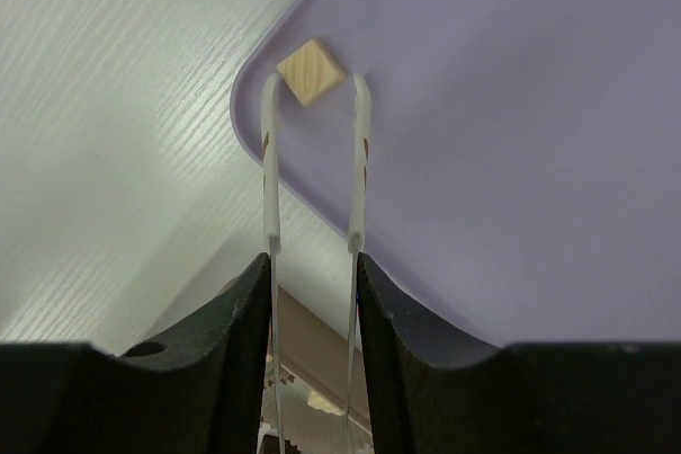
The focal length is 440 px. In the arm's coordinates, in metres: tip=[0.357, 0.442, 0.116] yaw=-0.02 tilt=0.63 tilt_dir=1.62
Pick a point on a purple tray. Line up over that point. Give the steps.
Purple tray: pixel (517, 52)
Where the gripper would land: (323, 197)
Gap right in the picture ≈ 0.098 m
Gap up in the picture ≈ 0.076 m
Picture right, in the arm's axes = (cos(yaw), sin(yaw)) = (cos(-0.02), sin(-0.02)) = (1.000, -0.020)
Picture up, in the arm's axes = (-sin(yaw), cos(yaw)) = (0.020, 1.000)
Move = gap right × picture right + gap up × picture up = 0.098 × (1.000, -0.020) + 0.076 × (0.020, 1.000) = (0.100, 0.074) m
Goal = tip + move = (0.357, 0.442) + (0.100, 0.074) = (0.457, 0.516) m
Distance to move = √(0.100² + 0.074²) = 0.124 m
Lined up already (within 0.02 m)? 0.124 ≥ 0.02, so no
